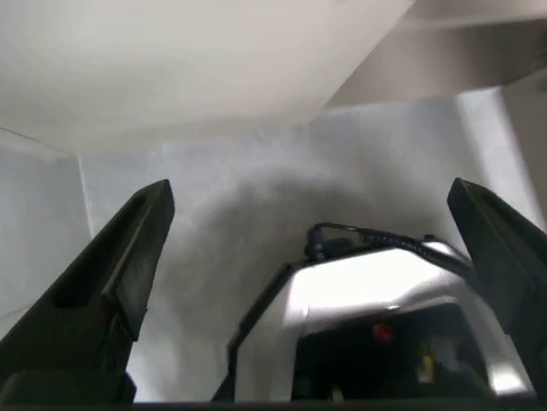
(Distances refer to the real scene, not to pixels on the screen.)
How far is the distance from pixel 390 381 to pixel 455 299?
160 millimetres

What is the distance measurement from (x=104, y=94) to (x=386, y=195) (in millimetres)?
607

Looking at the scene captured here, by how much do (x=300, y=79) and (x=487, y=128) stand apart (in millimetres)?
632

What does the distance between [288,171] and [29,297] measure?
489 mm

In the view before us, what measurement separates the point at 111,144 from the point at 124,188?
20.0 cm

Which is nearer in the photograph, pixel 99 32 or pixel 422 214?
pixel 99 32

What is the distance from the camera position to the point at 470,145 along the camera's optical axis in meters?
0.825

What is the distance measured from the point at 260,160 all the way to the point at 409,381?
47.9 centimetres

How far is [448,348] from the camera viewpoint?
56.1 centimetres

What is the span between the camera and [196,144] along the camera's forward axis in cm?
74.9

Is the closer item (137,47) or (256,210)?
(137,47)

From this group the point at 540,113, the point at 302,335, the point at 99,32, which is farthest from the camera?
the point at 540,113

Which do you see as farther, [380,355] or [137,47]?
[380,355]

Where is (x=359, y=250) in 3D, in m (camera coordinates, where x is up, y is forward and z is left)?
(-0.066, 0.544, -0.127)

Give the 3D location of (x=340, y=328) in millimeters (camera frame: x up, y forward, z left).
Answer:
(-179, 536, -98)

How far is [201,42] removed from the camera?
0.288m

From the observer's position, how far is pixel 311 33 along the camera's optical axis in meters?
0.302

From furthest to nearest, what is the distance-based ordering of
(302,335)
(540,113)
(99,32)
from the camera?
(540,113) → (302,335) → (99,32)

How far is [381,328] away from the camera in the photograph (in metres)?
0.541

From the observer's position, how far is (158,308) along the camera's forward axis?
744 millimetres

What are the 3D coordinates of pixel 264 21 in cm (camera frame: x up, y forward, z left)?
(13.4, 27.0, 0.6)

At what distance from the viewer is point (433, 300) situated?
1.808 ft

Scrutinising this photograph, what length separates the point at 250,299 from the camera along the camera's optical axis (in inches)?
30.15
